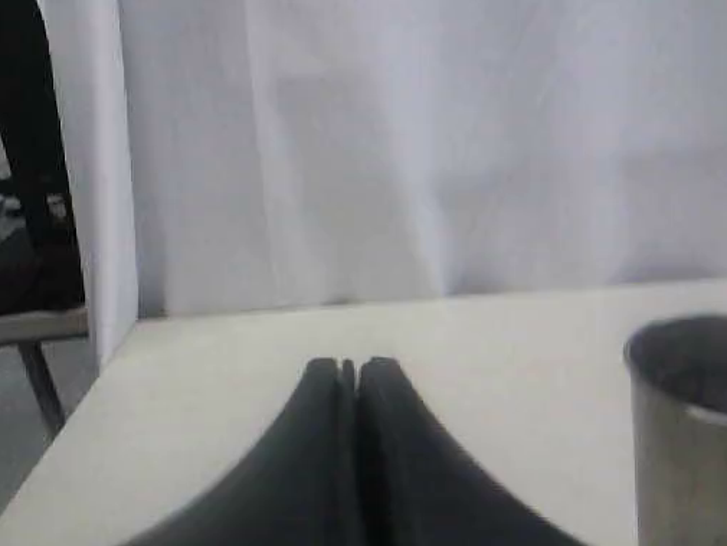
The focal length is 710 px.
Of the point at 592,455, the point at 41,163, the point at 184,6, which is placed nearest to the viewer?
the point at 592,455

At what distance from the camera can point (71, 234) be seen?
0.955 m

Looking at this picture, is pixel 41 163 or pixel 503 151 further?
pixel 41 163

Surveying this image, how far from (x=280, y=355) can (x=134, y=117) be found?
25.9 cm

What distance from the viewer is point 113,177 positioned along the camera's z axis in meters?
0.652

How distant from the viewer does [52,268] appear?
854 mm

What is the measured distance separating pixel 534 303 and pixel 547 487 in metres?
0.261

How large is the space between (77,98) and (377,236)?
0.986 ft

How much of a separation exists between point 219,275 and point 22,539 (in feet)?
1.060

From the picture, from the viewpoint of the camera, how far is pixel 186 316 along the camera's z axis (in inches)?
29.03

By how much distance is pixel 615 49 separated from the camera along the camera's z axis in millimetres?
629

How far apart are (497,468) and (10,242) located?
0.790 meters

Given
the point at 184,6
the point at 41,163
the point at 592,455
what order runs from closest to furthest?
1. the point at 592,455
2. the point at 184,6
3. the point at 41,163

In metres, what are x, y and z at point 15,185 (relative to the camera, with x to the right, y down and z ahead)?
(-0.463, -0.117, 0.946)

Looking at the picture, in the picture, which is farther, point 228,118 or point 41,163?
point 41,163

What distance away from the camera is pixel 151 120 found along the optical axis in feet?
2.163

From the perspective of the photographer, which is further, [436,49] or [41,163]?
[41,163]

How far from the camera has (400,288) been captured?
722 mm

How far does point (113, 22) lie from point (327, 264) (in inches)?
11.56

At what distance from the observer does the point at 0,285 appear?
2.777 ft

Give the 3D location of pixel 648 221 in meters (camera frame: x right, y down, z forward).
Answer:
(0.277, -0.051, 0.691)

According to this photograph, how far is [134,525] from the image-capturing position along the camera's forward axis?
45.0cm

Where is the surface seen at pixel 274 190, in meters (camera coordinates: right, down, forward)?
(-0.087, -0.080, 0.684)
